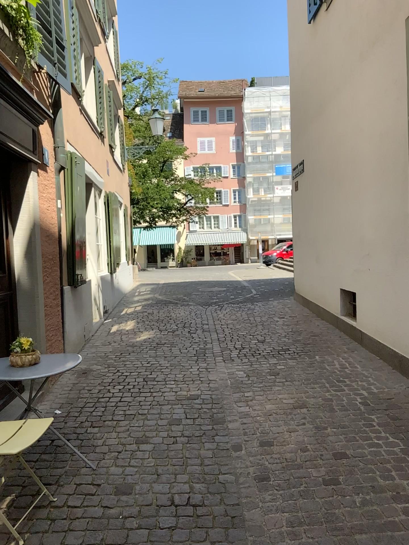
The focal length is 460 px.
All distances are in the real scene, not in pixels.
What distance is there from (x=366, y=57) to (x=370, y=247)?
6.42 feet

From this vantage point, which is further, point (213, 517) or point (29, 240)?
point (29, 240)

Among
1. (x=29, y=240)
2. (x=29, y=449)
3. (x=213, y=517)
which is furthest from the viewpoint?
(x=29, y=240)

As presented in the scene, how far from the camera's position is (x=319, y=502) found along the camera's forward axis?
93.5 inches

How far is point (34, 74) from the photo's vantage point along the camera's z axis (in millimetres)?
4145

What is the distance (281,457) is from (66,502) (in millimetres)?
1286

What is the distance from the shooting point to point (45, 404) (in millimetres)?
3723

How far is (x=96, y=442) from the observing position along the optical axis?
3.09m

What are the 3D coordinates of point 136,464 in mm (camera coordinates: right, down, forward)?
(-427, 1197, 2822)

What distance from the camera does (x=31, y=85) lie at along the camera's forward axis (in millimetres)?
4082

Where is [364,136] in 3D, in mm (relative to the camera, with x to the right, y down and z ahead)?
(1690, -1433, 4848)

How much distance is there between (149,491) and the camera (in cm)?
254

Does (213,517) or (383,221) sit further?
(383,221)

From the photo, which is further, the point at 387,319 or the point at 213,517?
the point at 387,319

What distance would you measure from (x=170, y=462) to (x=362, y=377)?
2128 mm

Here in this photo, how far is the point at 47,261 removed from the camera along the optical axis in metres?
4.32

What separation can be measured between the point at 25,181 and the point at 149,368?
7.27ft

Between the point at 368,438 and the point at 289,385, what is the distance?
3.72 feet

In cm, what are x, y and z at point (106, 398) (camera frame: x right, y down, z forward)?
(-85, 109, 392)

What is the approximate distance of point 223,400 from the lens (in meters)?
3.85

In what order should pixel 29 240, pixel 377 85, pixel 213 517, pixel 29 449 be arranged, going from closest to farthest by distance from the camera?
1. pixel 213 517
2. pixel 29 449
3. pixel 29 240
4. pixel 377 85

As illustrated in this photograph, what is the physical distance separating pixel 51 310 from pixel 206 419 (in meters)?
1.88

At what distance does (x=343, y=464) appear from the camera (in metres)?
2.72
